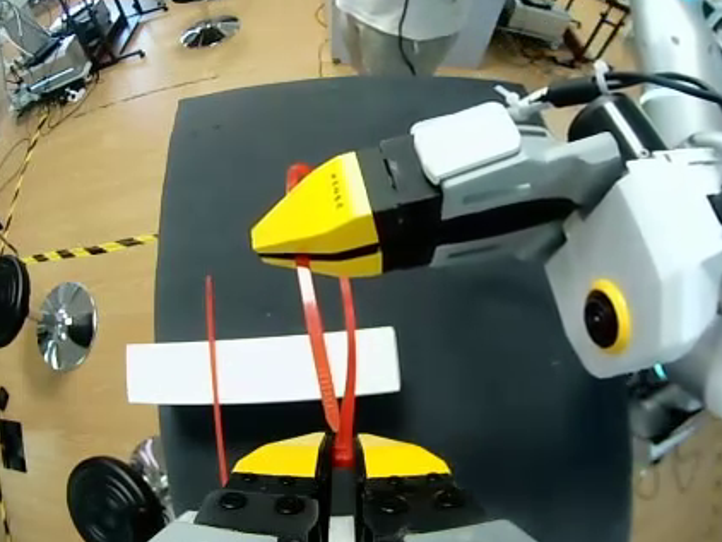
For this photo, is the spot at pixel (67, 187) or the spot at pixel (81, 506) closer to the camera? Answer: The spot at pixel (81, 506) is closest.
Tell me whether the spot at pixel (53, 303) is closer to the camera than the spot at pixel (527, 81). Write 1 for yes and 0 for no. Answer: 1
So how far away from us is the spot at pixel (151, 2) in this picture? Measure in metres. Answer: 1.90 metres.
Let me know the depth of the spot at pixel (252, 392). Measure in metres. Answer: About 0.32 metres.
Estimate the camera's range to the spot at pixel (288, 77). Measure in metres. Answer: Maybe 1.62 metres.
